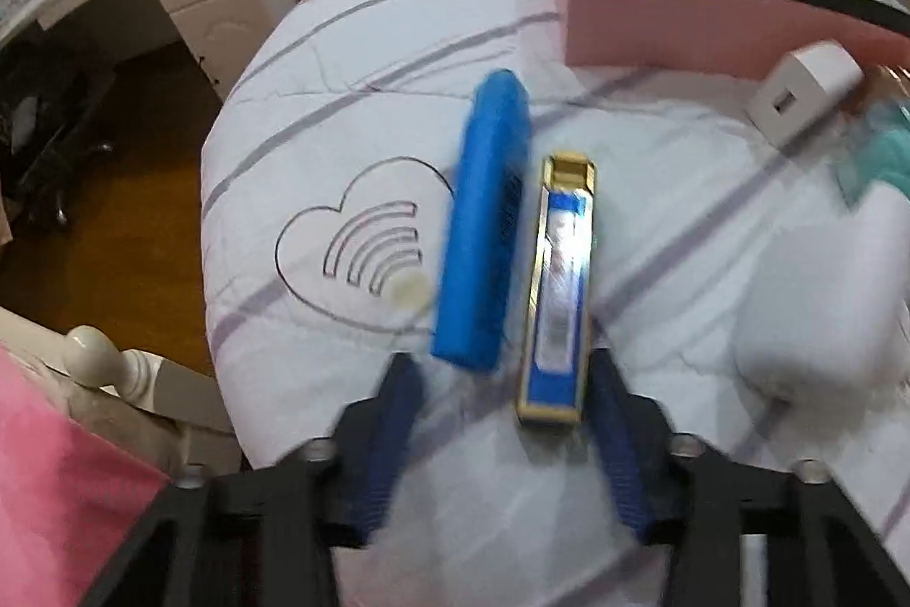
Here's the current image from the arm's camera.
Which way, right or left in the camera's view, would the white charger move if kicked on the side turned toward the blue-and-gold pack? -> Right
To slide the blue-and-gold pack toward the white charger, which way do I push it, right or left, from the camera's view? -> Right
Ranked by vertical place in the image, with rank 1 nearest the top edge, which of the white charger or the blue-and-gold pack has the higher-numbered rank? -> The blue-and-gold pack
